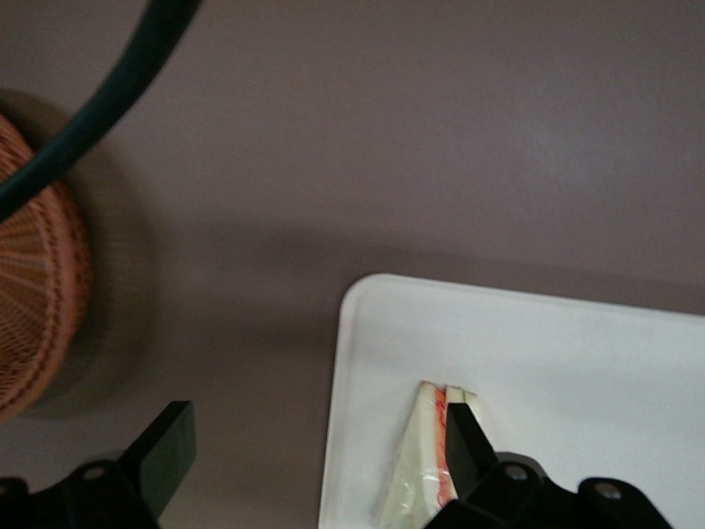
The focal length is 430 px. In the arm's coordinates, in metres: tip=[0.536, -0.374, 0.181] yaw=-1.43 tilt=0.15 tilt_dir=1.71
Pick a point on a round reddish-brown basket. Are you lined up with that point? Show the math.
Round reddish-brown basket: at (33, 276)
Spot straight below the gripper: (371, 299)
Gap right in the picture ~ -0.287 m
Gap up in the picture ~ 0.016 m
Picture right, in the arm's axes = (cos(yaw), sin(yaw)) = (cos(-1.43), sin(-1.43)) = (0.140, -0.990)
Picture up, in the arm's axes = (-sin(yaw), cos(yaw)) = (0.990, 0.140)
Move = gap right * picture right + gap up * picture up = -0.287 * (0.140, -0.990) + 0.016 * (0.990, 0.140) = (-0.024, 0.286) m
Target = tip + move = (0.536, -0.374) + (-0.024, 0.286) = (0.512, -0.088) m
Length of the move = sqrt((-0.024)**2 + 0.286**2) = 0.287 m
Lined up (within 0.02 m)? 0.287 >= 0.02, so no
